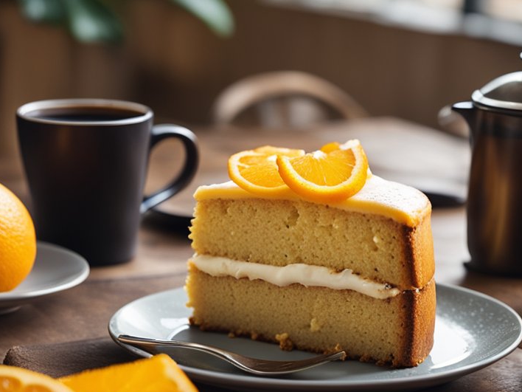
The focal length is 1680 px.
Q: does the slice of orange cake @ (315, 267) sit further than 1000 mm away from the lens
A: no
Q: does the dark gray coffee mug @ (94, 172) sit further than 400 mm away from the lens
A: yes
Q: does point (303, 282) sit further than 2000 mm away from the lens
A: no
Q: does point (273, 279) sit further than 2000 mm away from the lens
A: no
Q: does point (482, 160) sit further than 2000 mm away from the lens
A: no
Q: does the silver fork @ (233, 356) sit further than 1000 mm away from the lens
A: no
